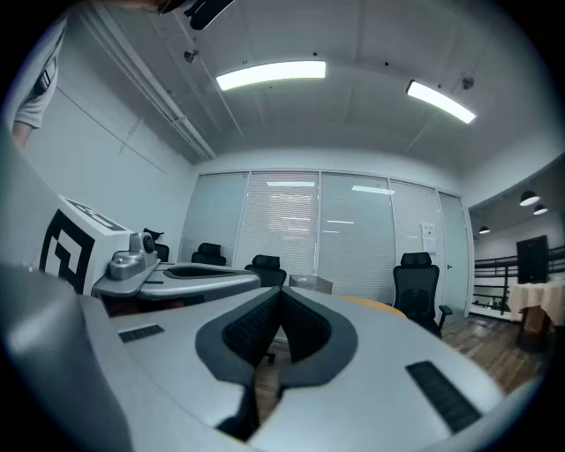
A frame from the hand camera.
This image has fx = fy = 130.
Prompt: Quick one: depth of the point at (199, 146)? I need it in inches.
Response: Approx. 75.7 in.

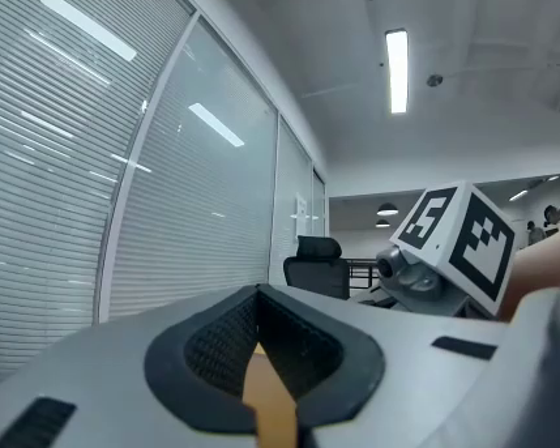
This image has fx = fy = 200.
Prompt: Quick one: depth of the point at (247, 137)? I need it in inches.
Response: Approx. 46.7 in.

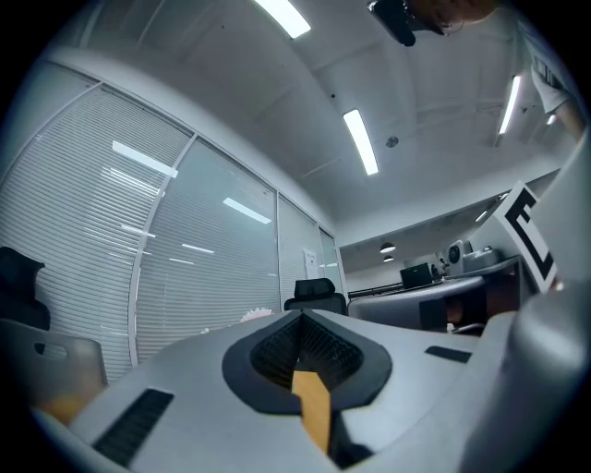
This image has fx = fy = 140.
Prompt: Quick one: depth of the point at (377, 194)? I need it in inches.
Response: Approx. 123.3 in.

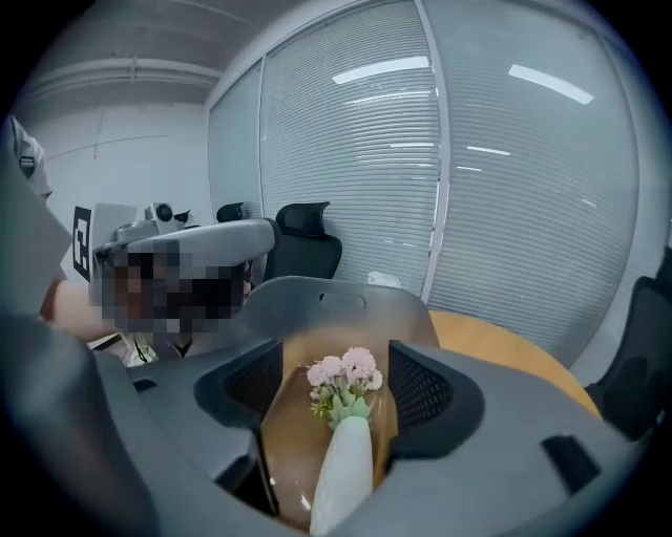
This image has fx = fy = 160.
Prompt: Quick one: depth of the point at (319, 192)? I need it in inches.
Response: Approx. 30.6 in.

